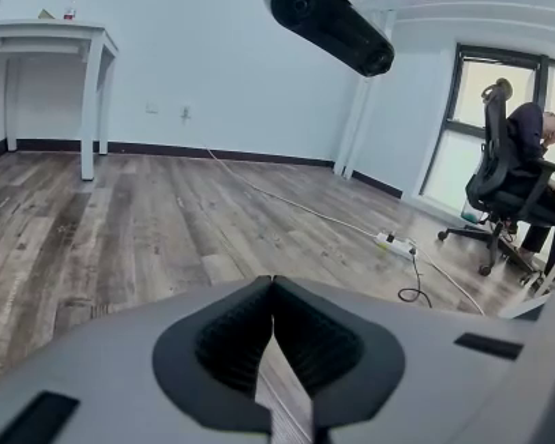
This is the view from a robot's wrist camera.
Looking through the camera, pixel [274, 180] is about 158 cm away.
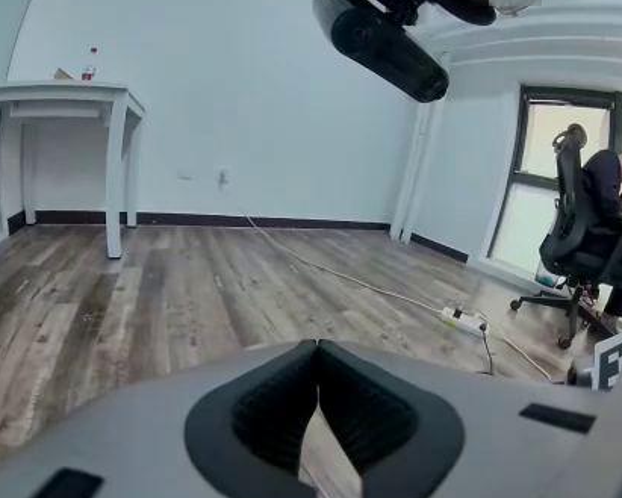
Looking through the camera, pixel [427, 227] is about 224 cm away.
